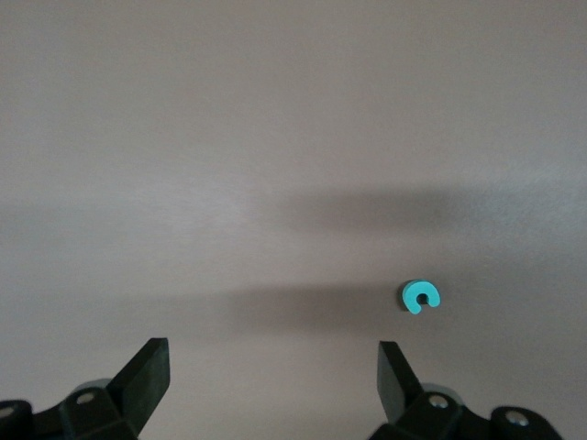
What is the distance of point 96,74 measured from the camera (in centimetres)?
25.3

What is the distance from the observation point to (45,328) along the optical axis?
0.860ft

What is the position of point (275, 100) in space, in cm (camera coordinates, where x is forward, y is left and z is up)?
(25.1, 1.5, 8.7)

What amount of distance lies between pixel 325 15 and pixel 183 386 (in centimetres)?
28.6

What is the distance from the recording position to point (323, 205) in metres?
0.253

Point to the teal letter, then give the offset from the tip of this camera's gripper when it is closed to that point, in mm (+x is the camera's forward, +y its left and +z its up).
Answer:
[421, 297], offset (86, -99, 10)

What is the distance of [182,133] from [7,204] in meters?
0.141

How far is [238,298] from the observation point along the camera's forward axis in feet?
0.845

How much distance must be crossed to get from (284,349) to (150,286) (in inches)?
4.25

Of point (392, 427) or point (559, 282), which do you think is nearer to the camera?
point (392, 427)

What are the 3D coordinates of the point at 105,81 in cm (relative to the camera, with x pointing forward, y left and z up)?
(25.3, 13.8, 10.3)

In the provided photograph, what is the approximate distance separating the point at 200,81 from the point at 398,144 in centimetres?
14.7

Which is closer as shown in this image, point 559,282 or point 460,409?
point 460,409

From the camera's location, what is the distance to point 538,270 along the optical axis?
25.1cm

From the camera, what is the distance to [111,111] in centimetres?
25.4

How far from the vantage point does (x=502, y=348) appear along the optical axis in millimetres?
254

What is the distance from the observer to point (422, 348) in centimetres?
25.5
